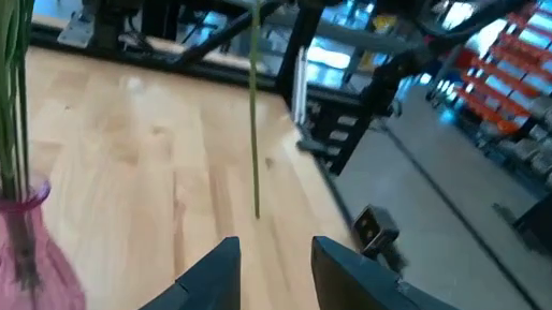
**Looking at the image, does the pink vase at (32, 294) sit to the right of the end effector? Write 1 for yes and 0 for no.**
0

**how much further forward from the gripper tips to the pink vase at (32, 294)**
106 millimetres along the approach axis.

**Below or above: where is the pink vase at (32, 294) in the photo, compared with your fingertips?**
The pink vase at (32, 294) appears below the fingertips in the photo.

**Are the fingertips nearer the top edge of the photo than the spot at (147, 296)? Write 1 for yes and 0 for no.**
1.

